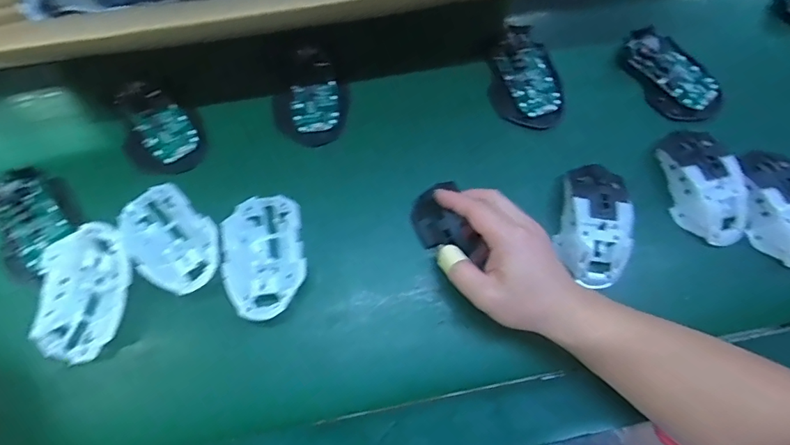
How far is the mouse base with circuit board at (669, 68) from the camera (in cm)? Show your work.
Opposite edges: (624, 40), (712, 116)
Physical size: about 12.2 cm
Apparent size = sqrt((712 - 624)^2 + (116 - 40)^2) = 116 px
Focal length: about 490 px
Depth = focal length * physical size / apparent size = 490 * 12.2 / 116 = 51.5 cm
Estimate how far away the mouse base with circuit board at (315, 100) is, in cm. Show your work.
Opposite edges: (310, 42), (310, 147)
Physical size: about 10.8 cm
Apparent size = 147 - 42 = 105 px
Depth = focal length * physical size / apparent size = 490 * 10.8 / 105 = 50.4 cm
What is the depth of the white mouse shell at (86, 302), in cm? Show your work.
Opposite edges: (95, 221), (70, 365)
Physical size: about 12.7 cm
Apparent size = sqrt((95 - 70)^2 + (365 - 221)^2) = 146 px
Depth = focal length * physical size / apparent size = 490 * 12.7 / 146 = 42.6 cm
